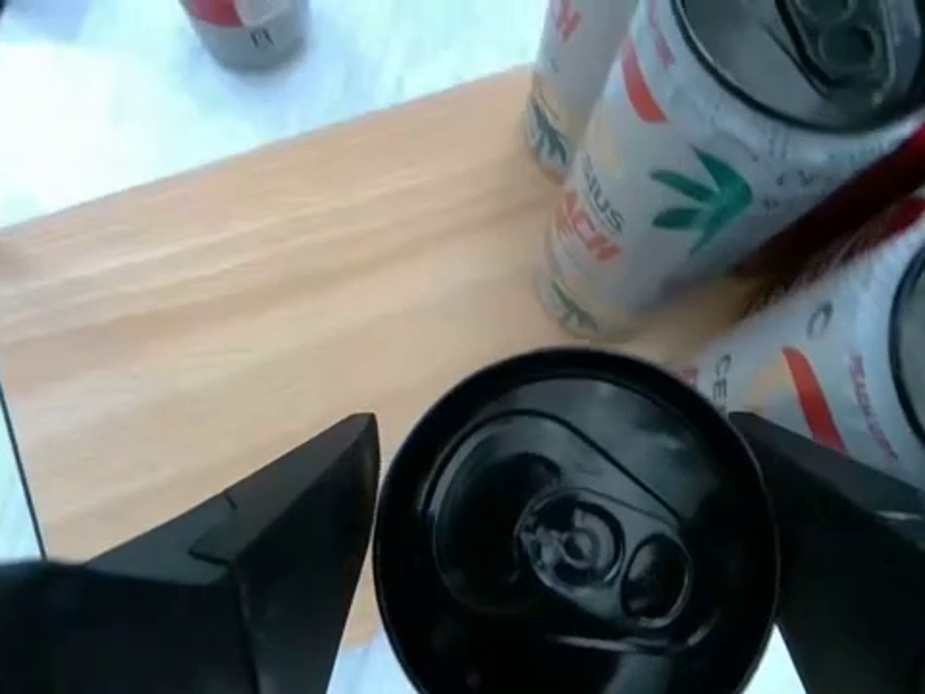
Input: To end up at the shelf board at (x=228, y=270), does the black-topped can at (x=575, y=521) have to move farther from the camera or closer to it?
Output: farther
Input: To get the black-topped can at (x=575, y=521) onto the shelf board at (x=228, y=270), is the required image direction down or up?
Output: up
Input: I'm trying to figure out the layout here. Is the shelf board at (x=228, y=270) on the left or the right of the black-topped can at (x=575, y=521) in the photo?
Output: left
